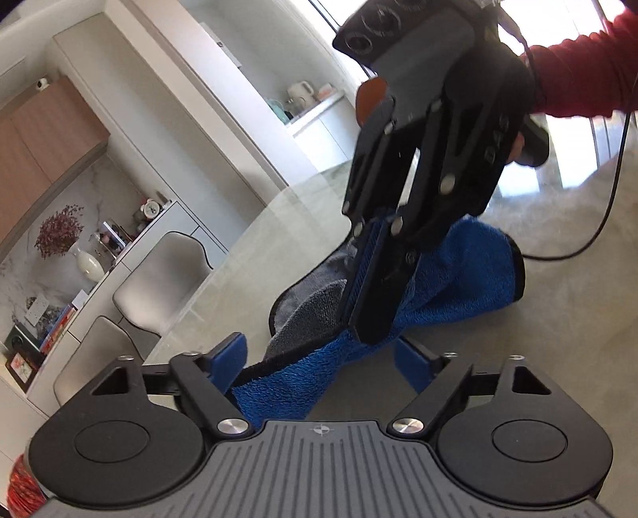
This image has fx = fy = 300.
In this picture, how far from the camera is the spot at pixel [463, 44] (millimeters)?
Roughly 96 mm.
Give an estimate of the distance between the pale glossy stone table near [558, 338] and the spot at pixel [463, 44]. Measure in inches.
They're about 7.0 in apart.
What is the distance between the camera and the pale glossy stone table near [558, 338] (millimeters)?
The pale glossy stone table near [558, 338] sits about 141 mm away.
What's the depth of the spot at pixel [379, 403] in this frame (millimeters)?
The spot at pixel [379, 403] sits about 200 mm away.
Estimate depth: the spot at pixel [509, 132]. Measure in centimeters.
8.7 cm or so.
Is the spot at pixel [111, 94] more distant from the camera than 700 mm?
yes
